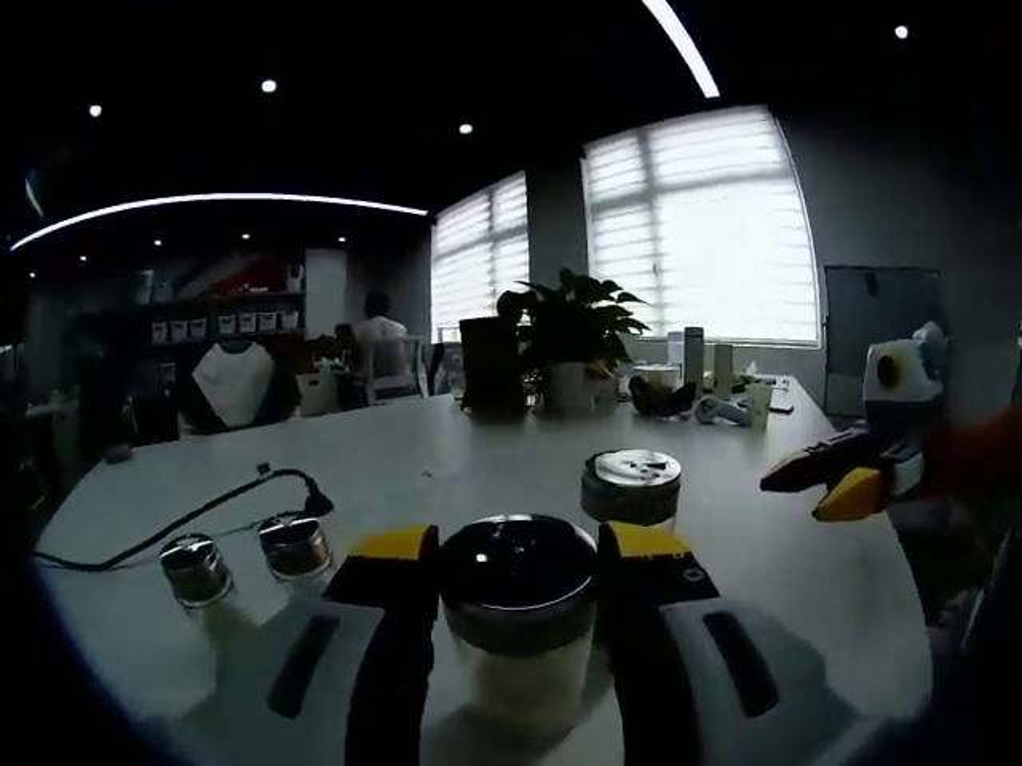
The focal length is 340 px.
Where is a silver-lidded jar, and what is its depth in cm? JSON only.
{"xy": [629, 485], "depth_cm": 14.6}
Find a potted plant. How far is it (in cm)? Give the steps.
Position in the image: (580, 318)
Edge pixels: (522, 361), (629, 311)
Apparent size = √((629 − 522)² + (361 − 311)²) = 118 px
Actual size ≈ 29.9 cm
Depth = focal length × actual size ÷ apparent size = 340 × 29.9 ÷ 118 = 86.2 cm
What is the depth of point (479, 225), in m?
3.553
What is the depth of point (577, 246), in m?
2.652
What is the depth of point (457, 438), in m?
0.651
